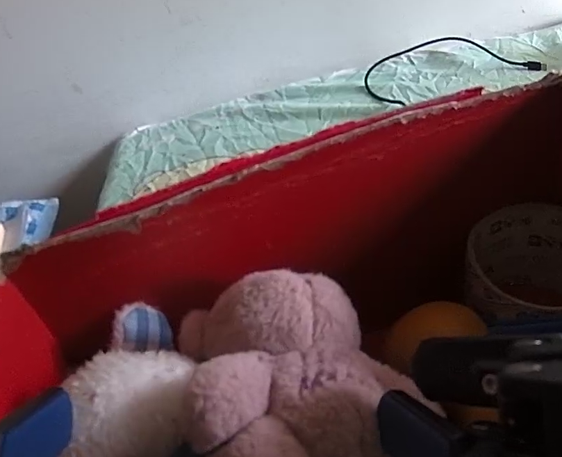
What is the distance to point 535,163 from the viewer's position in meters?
0.251

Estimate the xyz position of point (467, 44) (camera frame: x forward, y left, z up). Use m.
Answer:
(0.589, -0.234, 0.230)

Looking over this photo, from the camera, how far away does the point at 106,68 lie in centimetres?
55.3

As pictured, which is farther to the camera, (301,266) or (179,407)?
(301,266)

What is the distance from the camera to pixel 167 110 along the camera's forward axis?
0.597 meters

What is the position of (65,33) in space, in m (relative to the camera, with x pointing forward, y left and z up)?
(0.519, 0.237, 0.224)

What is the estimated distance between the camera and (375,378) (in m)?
0.166

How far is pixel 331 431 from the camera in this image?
0.141 meters

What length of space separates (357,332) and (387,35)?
0.490 m

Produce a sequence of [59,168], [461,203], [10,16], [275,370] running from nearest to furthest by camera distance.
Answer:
[275,370]
[461,203]
[10,16]
[59,168]

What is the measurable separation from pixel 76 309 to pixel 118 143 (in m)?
0.403

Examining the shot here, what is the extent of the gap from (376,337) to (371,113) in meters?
0.290

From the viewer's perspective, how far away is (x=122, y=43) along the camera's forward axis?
0.540m

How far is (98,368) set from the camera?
159 millimetres

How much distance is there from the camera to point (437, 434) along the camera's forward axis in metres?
0.101

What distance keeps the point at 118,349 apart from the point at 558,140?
24.3cm

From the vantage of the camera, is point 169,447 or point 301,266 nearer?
point 169,447

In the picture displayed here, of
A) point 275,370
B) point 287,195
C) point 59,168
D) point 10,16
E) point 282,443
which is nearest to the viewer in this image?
point 282,443

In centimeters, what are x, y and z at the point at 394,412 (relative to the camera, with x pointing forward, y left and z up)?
(12.4, -3.0, -4.6)

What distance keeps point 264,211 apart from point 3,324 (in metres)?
0.120

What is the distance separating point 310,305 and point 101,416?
83mm

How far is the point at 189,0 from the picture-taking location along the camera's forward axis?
528mm

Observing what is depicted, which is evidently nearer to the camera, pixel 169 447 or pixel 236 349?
pixel 169 447
